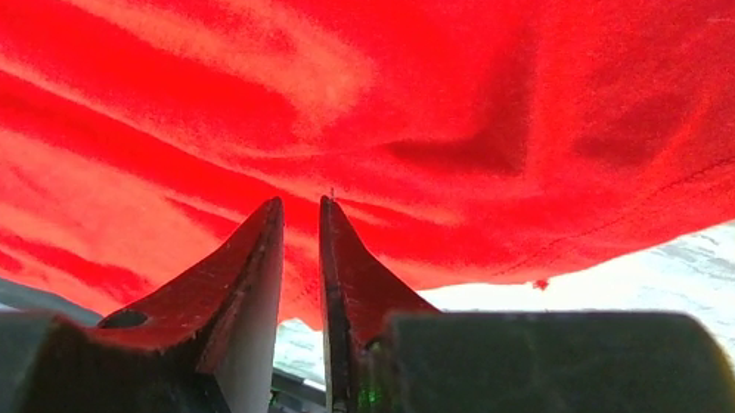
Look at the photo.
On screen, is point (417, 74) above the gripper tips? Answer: Yes.
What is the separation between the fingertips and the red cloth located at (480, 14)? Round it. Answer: 0.07 metres.
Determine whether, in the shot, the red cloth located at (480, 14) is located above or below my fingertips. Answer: Above.
